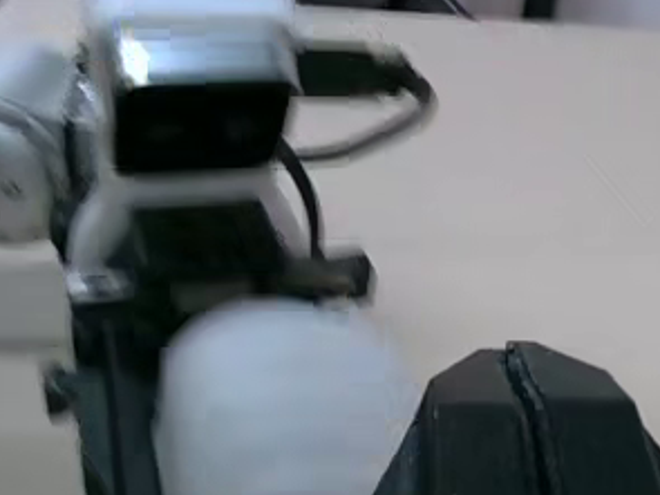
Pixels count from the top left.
What's the distance from my viewpoint to the spot at pixel (72, 399)? Round it. Reply in plain English.
The camera's distance to the spot at pixel (72, 399) comes out to 8 in.
The spot at pixel (162, 339) is how far from the camera? Round it. Reply in plain English.
The distance between the lens and the spot at pixel (162, 339) is 8 in.
How far from the camera would you say the spot at pixel (491, 363) is? Round it. Reply in plain English.
Seen from the camera, the spot at pixel (491, 363) lies at a depth of 3 in.
I want to know how far the spot at pixel (195, 314) is from the camera. Round it. Reply in plain English.
Looking through the camera, the spot at pixel (195, 314) is about 8 in away.
